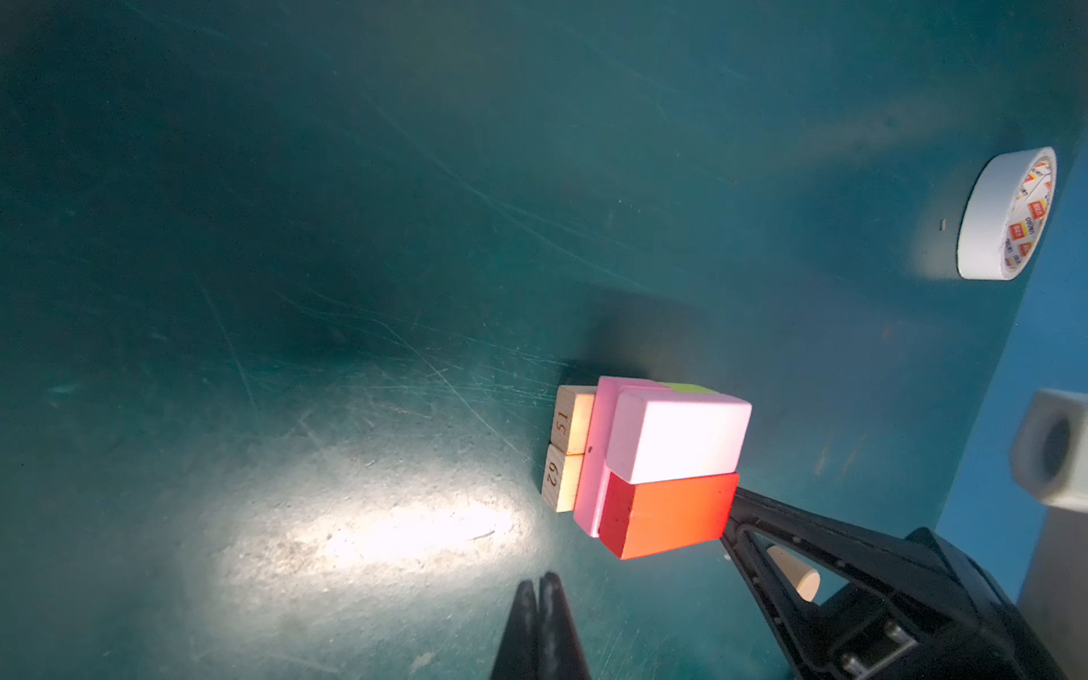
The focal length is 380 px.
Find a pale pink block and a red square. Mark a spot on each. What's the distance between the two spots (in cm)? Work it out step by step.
Pale pink block: at (678, 433), depth: about 14.1 cm
Red square: at (659, 515), depth: about 14.3 cm
Difference across the image: about 3.0 cm
Depth difference = 14.3 - 14.1 = 0.2 cm
Total distance = sqrt(difference across the image^2 + depth difference^2) = sqrt(3.0^2 + 0.2^2) = 3.0 cm
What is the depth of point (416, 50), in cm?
11.4
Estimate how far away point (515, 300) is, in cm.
14.7
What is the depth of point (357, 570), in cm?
14.3
